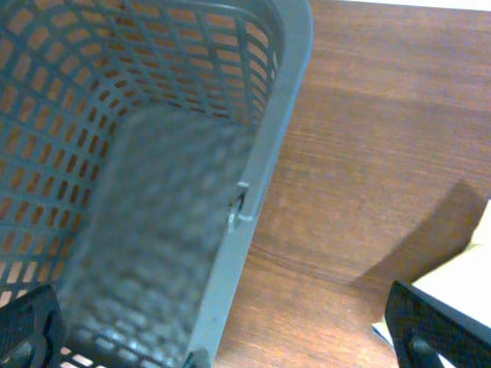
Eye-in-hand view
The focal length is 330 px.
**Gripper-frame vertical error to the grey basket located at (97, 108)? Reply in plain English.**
The gripper's vertical error to the grey basket located at (97, 108), expressed in its own frame, is 3.4 centimetres down.

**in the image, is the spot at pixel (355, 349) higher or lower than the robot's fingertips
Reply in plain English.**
The spot at pixel (355, 349) is lower in the image.

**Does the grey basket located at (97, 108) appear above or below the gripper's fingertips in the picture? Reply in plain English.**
In the picture, the grey basket located at (97, 108) is above the gripper's fingertips.

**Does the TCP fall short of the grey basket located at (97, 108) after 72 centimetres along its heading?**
No

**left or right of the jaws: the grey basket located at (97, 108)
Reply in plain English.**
Relative to my fingers, the grey basket located at (97, 108) is on my left.

